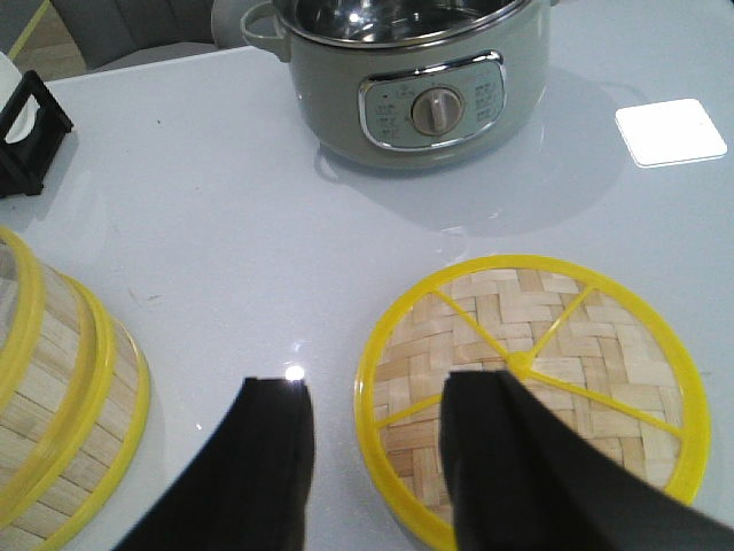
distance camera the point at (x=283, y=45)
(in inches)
19.4 in

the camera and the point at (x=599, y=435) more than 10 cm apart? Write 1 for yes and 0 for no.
1

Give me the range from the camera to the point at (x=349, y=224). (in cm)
51.3 cm

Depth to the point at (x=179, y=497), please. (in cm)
7.7 cm

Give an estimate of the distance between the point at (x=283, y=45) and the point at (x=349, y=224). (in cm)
16.5 cm

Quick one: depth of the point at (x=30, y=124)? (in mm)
625 mm

